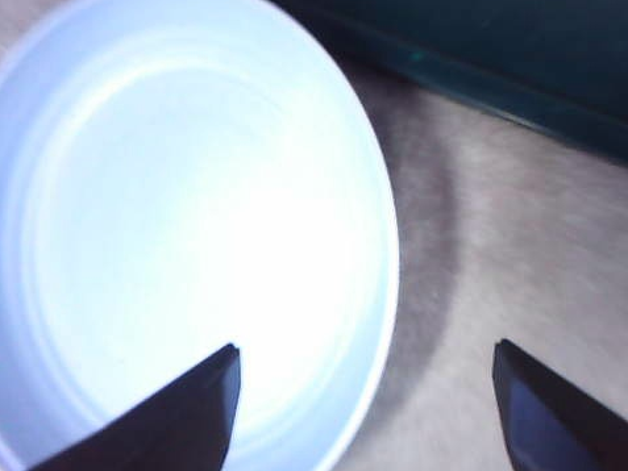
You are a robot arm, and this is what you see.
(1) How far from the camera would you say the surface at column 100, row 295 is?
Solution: about 254 millimetres
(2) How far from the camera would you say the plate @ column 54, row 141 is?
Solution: about 260 millimetres
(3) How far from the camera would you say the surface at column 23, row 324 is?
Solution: about 252 millimetres
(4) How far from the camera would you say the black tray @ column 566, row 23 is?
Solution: about 172 millimetres
